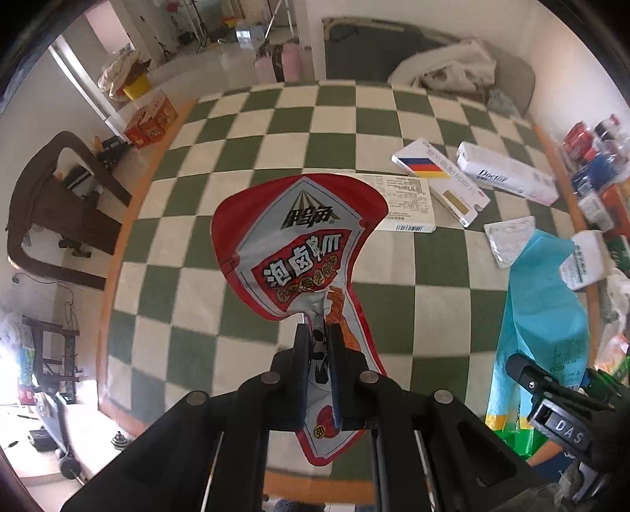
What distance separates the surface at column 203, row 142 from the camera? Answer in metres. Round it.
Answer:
0.37 m.
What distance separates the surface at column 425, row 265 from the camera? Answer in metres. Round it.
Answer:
0.27 m.
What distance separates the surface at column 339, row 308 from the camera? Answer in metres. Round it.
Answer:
0.12 m.
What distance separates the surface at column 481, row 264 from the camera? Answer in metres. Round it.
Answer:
0.26 m.
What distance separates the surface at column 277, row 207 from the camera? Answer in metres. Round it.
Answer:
0.09 m.
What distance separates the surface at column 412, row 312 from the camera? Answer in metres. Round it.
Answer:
0.25 m.
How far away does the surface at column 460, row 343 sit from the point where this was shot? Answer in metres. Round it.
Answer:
0.24 m.
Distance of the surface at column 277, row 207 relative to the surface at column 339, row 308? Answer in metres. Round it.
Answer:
0.06 m.
